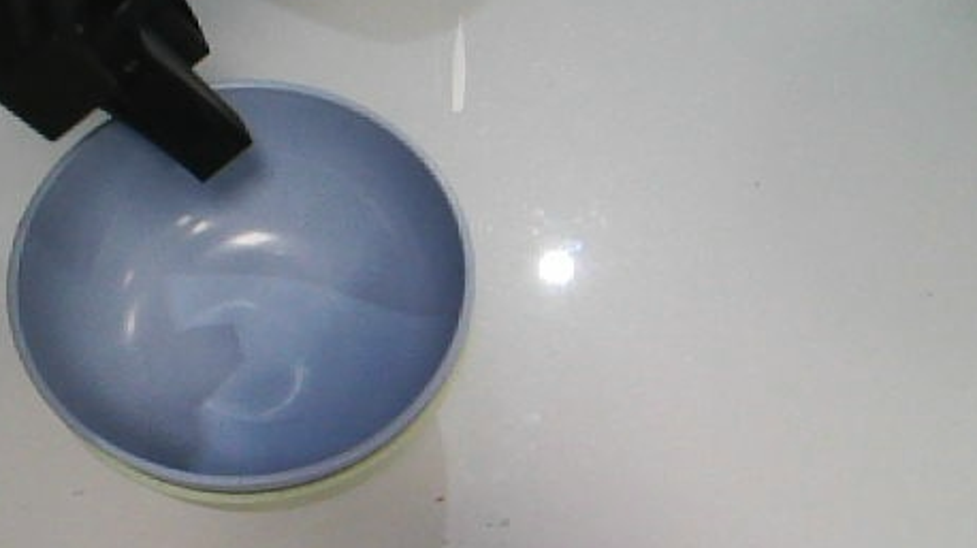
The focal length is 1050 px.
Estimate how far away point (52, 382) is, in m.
0.30
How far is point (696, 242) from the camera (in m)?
0.40
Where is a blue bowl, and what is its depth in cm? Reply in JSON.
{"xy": [242, 331], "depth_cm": 36.5}
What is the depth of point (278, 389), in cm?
35.7
